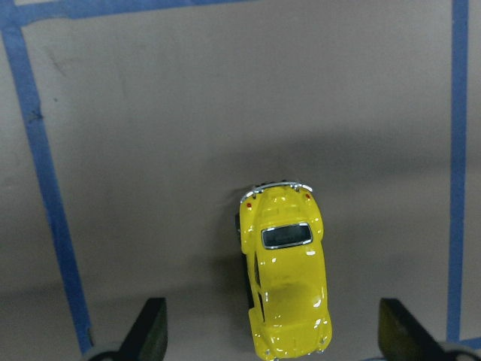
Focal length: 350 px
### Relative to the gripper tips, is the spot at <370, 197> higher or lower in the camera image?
higher

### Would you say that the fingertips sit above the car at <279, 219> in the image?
no

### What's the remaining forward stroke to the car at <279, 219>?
2.8 centimetres

